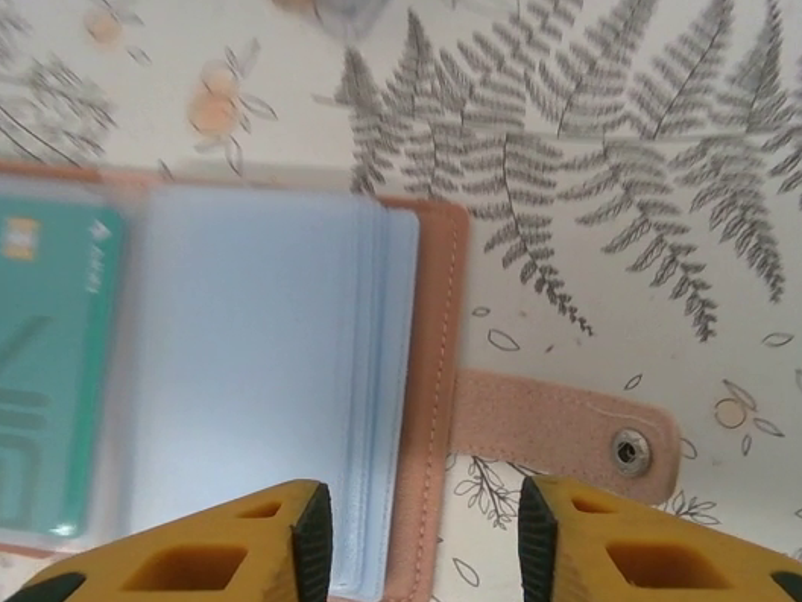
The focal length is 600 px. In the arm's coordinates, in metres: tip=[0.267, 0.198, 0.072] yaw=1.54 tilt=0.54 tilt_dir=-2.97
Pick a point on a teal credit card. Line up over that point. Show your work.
Teal credit card: at (28, 268)
Spot straight below the gripper: (452, 440)
Error right in the picture ≈ -0.111 m
Error up in the picture ≈ 0.045 m
Picture right, in the arm's axes = (cos(yaw), sin(yaw)) = (cos(1.54), sin(1.54)) = (0.031, 1.000)
Picture up, in the arm's axes = (-sin(yaw), cos(yaw)) = (-1.000, 0.031)
Move = error right × picture right + error up × picture up = -0.111 × (0.031, 1.000) + 0.045 × (-1.000, 0.031) = (-0.048, -0.110) m
Goal = tip + move = (0.267, 0.198) + (-0.048, -0.110) = (0.219, 0.088) m
Distance to move = √((-0.048)² + (-0.110)²) = 0.120 m
Lined up to begin with (within 0.02 m)? 0.120 ≥ 0.02, so no
